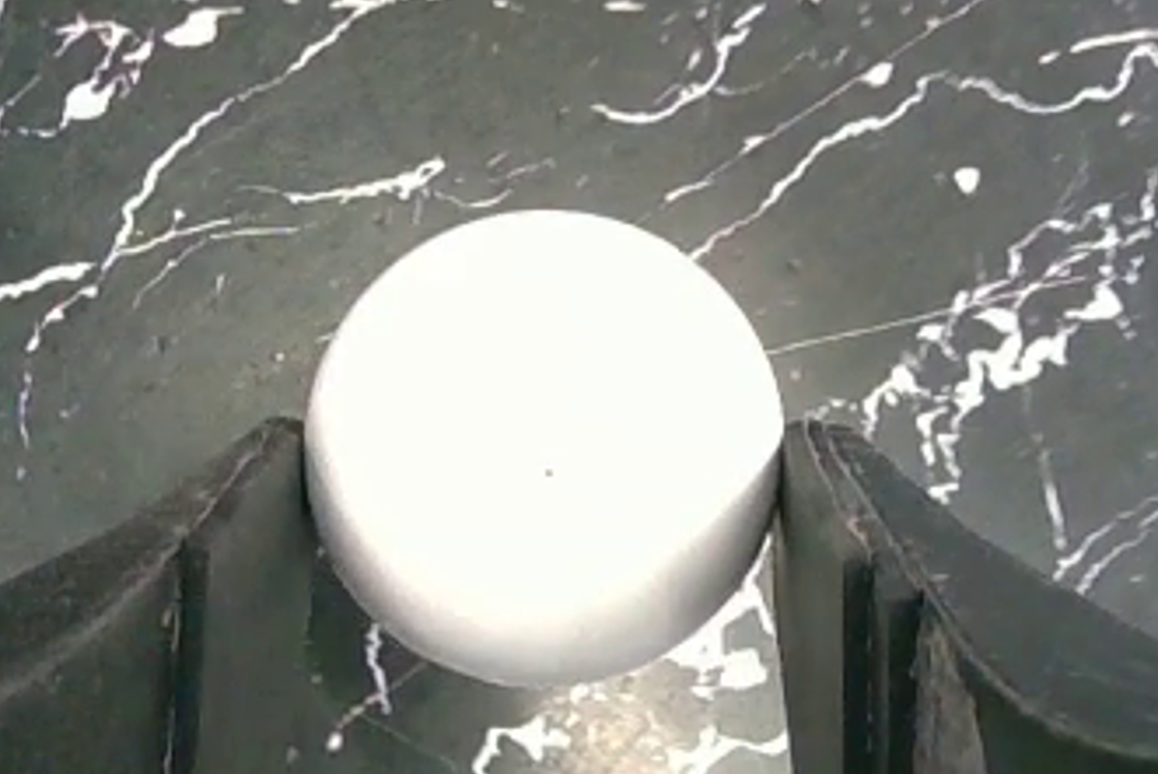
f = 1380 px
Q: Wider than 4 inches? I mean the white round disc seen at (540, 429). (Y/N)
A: N
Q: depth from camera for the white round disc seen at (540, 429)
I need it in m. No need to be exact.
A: 0.13 metres
